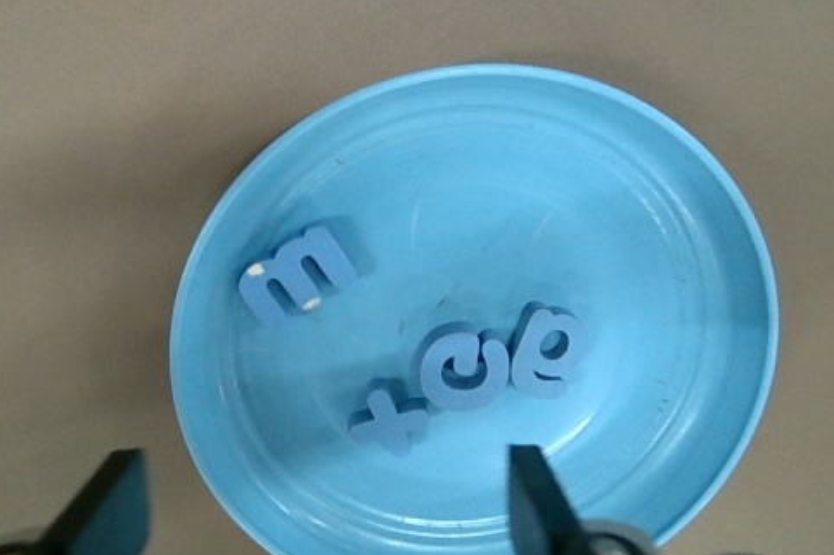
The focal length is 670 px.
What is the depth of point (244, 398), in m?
0.232
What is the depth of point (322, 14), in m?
0.210
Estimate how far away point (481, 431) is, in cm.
24.5
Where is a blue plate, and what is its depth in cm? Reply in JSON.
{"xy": [680, 201], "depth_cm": 21.3}
